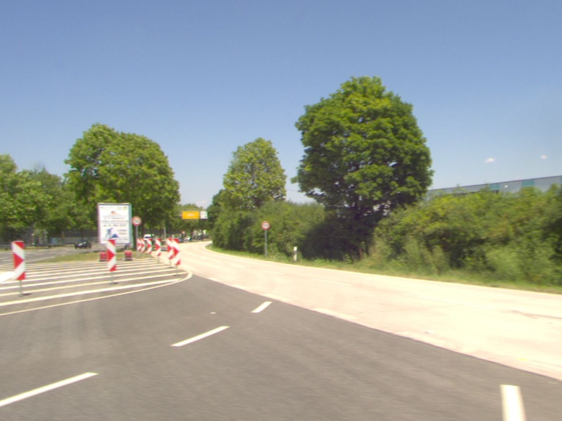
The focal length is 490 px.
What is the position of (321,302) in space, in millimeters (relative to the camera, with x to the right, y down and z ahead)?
(950, 2073, 11508)

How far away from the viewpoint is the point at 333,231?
117ft

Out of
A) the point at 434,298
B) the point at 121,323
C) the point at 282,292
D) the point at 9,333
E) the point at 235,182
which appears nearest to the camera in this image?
the point at 9,333

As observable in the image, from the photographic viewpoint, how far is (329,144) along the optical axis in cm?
2936

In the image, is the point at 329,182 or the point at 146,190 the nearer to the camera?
the point at 329,182

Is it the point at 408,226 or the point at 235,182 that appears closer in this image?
the point at 408,226

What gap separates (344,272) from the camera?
2323 centimetres

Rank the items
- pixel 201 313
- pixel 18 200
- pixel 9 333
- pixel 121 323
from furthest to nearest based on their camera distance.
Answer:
pixel 18 200
pixel 201 313
pixel 121 323
pixel 9 333

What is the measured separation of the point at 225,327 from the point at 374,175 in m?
21.4

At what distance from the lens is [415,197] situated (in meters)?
30.3

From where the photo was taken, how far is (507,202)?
70.1 ft

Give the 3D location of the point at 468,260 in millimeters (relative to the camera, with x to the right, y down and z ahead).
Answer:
(7999, 2027, 20264)

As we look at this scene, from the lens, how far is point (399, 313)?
9.60 m

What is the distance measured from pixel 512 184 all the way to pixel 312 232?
33808 millimetres

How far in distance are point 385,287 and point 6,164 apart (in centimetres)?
7898

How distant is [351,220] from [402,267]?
1446 centimetres

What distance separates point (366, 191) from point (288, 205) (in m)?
21.4

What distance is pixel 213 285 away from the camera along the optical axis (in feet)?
51.5

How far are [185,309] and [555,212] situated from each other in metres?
12.9

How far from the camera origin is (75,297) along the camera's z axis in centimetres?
1355

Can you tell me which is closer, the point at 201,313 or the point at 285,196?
the point at 201,313

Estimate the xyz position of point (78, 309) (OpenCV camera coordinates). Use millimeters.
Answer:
(-4344, 2080, 11266)

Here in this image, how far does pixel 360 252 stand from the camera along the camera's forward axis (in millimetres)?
28994
